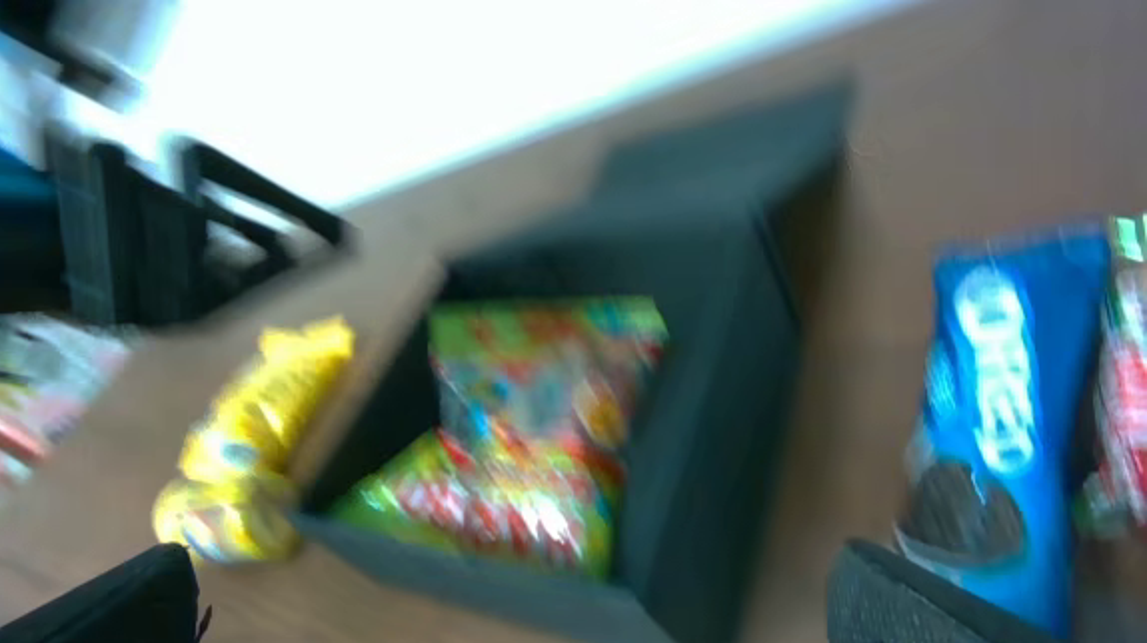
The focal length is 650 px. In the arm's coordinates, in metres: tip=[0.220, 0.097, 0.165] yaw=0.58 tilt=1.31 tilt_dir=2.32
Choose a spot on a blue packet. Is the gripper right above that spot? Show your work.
Blue packet: pixel (984, 522)
Where the gripper would land: below the image
Offset right in the image ≈ 0.077 m
Offset up in the image ≈ 0.056 m
Image right, in the arm's axes = (cos(yaw), sin(yaw)) = (cos(0.58), sin(0.58)) = (0.836, 0.548)
Image up, in the arm's axes = (-sin(yaw), cos(yaw)) = (-0.548, 0.836)
Move = offset right * image right + offset up * image up = 0.077 * (0.836, 0.548) + 0.056 * (-0.548, 0.836) = (0.034, 0.089) m
Target = tip + move = (0.220, 0.097) + (0.034, 0.089) = (0.254, 0.186) m
Length of the move = sqrt(0.034^2 + 0.089^2) = 0.095 m
Lined up (within 0.02 m)? 0.095 >= 0.02, so no
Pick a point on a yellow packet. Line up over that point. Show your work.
Yellow packet: pixel (238, 446)
Where the gripper would land: below the image
Offset right in the image ≈ -0.310 m
Offset up in the image ≈ 0.255 m
Image right, in the arm's axes = (cos(yaw), sin(yaw)) = (cos(0.58), sin(0.58)) = (0.836, 0.548)
Image up, in the arm's axes = (-sin(yaw), cos(yaw)) = (-0.548, 0.836)
Move = offset right * image right + offset up * image up = -0.310 * (0.836, 0.548) + 0.255 * (-0.548, 0.836) = (-0.399, 0.043) m
Target = tip + move = (0.220, 0.097) + (-0.399, 0.043) = (-0.179, 0.140) m
Length of the move = sqrt((-0.399)^2 + 0.043^2) = 0.401 m
Already lined up (within 0.02 m)? 0.401 >= 0.02, so no
